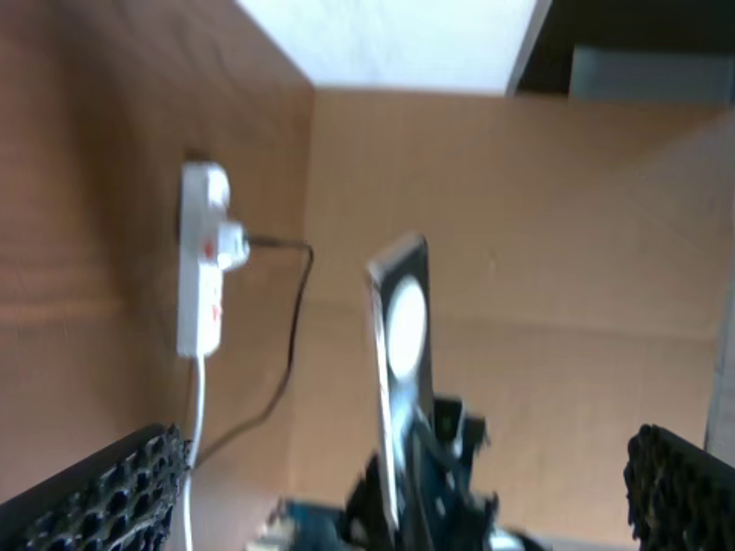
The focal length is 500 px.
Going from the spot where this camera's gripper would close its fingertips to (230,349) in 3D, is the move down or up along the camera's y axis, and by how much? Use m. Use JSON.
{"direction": "down", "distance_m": 0.066}

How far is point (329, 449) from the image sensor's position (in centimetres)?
96.4

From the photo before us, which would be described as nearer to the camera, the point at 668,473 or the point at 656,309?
the point at 668,473

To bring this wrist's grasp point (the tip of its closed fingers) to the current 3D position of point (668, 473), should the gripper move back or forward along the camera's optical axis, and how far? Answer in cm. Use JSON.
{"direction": "back", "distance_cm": 1.8}

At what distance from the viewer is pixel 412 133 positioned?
0.91m

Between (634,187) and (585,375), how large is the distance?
34.3 cm

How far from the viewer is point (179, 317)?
0.55 meters

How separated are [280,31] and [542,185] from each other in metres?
0.49

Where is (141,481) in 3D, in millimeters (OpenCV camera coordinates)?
(-37, 34, 85)

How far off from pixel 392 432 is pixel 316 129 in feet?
2.52

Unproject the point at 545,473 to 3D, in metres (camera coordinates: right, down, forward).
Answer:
(0.328, 0.365, 0.885)

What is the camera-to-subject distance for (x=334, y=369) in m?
0.96

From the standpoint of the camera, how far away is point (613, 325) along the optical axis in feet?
2.78

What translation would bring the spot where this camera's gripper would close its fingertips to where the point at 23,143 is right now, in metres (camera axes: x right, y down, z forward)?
(-0.231, -0.120, 0.247)

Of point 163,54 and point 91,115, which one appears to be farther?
point 163,54

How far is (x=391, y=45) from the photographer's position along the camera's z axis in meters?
0.71

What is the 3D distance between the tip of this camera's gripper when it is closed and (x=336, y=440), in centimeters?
91.3

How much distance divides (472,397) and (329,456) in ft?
0.98

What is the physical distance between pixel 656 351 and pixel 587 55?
1.745 ft

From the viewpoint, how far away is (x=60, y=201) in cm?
37.6

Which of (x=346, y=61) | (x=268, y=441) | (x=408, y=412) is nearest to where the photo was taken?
(x=408, y=412)

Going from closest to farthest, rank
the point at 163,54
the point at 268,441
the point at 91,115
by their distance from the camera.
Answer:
the point at 91,115 → the point at 163,54 → the point at 268,441

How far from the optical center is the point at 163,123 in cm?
49.1

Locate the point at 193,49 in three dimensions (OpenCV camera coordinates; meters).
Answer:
(-0.179, -0.235, 0.531)

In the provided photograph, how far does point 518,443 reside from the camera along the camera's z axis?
894 mm

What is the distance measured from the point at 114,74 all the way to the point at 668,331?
2.885 feet

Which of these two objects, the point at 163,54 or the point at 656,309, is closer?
the point at 163,54
